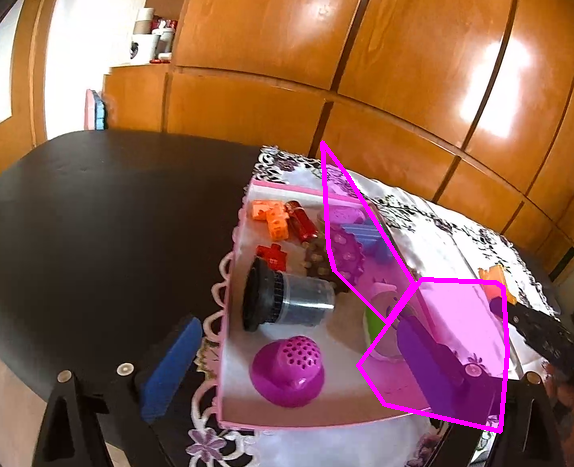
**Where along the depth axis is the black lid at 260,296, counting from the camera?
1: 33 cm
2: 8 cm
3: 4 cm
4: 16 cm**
4

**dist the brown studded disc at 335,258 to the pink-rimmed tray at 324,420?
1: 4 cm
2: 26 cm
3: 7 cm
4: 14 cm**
4

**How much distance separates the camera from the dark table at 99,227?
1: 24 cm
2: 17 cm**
1

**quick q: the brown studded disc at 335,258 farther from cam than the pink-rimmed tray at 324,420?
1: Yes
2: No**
1

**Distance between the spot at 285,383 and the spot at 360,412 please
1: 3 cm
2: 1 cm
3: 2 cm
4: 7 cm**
4

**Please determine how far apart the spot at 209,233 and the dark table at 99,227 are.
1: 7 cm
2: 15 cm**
2

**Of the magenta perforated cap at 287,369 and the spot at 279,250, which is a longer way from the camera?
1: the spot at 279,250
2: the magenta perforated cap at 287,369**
1

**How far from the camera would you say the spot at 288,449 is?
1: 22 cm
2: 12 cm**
2

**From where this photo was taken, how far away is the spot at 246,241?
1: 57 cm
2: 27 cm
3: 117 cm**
2

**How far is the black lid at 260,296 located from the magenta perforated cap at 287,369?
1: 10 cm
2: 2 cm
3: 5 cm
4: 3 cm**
3

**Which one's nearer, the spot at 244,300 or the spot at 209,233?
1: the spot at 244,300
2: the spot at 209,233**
1

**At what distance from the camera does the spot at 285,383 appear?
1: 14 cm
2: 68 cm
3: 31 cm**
1

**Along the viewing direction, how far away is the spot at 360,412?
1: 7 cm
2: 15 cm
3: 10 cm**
2

